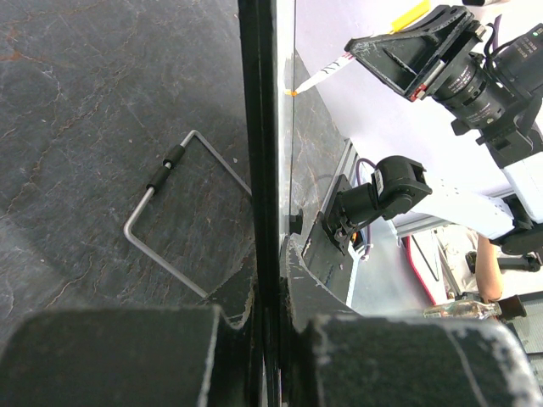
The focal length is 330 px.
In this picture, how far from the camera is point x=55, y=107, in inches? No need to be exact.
9 inches
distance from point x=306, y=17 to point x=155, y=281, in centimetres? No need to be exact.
69 centimetres
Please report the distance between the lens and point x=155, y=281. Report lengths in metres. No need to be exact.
0.24 metres
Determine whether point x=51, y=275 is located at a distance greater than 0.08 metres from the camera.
Yep
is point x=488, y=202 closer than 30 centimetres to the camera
Nope
